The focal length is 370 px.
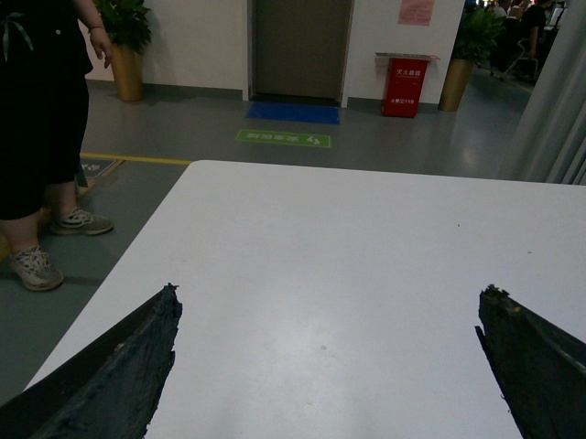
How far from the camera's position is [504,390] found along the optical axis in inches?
3.54

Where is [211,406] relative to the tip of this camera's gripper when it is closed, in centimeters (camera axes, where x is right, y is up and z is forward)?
(-7.4, -12.3, 18.7)

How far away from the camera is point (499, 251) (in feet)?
1.679

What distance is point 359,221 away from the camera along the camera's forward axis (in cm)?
56.6

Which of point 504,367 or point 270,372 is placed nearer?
point 504,367

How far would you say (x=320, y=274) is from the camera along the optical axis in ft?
1.468

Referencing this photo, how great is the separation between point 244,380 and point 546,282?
0.396 m

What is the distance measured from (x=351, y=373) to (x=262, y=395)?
0.263 feet

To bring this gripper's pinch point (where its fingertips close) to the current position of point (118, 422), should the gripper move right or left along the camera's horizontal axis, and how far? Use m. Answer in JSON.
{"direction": "left", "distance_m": 0.043}

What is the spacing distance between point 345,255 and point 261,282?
12.3 centimetres

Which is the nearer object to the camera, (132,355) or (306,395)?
(132,355)

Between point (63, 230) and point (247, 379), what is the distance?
150.2 cm

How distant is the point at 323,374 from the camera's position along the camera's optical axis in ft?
1.048

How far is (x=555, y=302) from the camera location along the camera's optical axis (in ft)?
1.398

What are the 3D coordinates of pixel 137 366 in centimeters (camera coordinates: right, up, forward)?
(-3.3, -3.0, 7.7)

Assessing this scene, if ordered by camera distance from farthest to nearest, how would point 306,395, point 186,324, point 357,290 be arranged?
1. point 357,290
2. point 186,324
3. point 306,395

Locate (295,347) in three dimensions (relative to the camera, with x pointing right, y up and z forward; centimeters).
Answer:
(0.2, -11.6, 34.4)

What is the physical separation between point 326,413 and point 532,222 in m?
0.496

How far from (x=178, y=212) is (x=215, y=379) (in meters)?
0.317

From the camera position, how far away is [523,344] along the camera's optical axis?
0.268 feet

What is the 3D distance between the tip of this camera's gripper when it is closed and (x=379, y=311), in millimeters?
313

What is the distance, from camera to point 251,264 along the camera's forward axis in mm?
459

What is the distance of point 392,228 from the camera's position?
554mm

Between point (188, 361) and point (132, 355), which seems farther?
point (188, 361)

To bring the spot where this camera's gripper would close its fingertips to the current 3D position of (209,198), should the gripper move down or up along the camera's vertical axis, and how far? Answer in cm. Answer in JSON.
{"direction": "up", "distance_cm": 6.7}

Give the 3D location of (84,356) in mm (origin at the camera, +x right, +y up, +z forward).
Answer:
(-40, -26, 70)

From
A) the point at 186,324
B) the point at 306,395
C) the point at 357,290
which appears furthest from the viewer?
the point at 357,290
